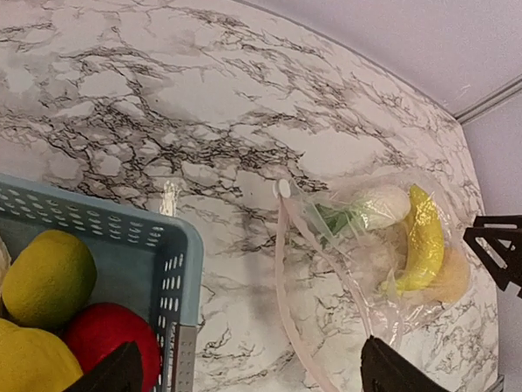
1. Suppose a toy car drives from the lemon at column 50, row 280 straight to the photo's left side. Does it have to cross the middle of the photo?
No
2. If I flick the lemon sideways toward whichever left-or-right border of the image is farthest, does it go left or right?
Right
